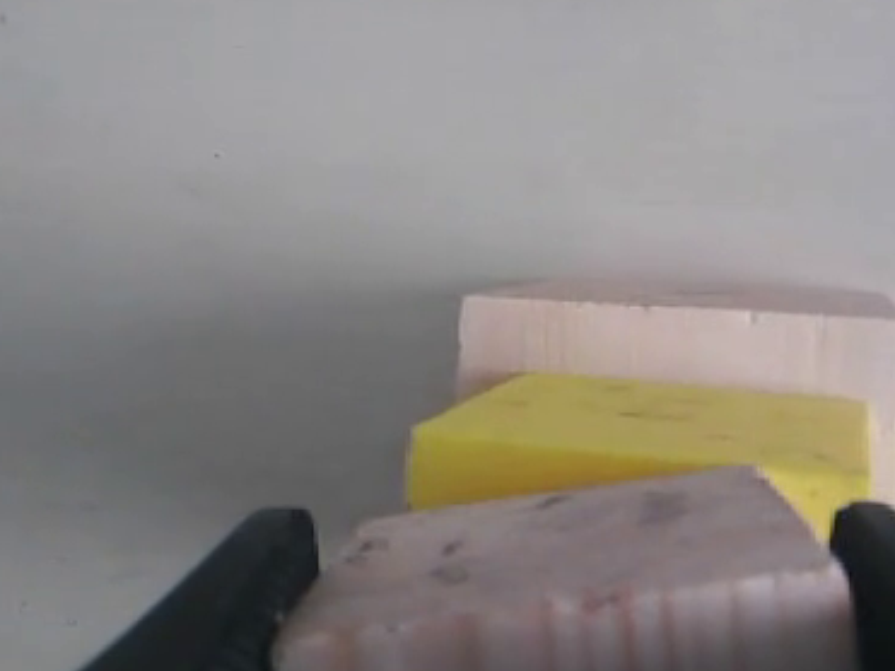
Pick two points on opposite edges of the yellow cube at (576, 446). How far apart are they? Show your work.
Physical span ≈ 6.0 cm
Endpoints: (412, 436), (867, 466)
Apparent span = √((867 - 412)² + (466 - 436)²) = 456 px
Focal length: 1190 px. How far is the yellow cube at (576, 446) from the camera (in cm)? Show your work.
Distance = focal length × physical span / apparent span = 1190 × 6.0 / 456 = 15.7 cm
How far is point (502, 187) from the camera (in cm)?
30.0
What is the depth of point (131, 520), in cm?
33.0
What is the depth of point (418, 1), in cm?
30.3
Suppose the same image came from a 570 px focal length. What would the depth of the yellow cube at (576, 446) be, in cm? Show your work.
Distance = focal length × physical span / apparent span = 570 × 6.0 / 456 = 7.5 cm
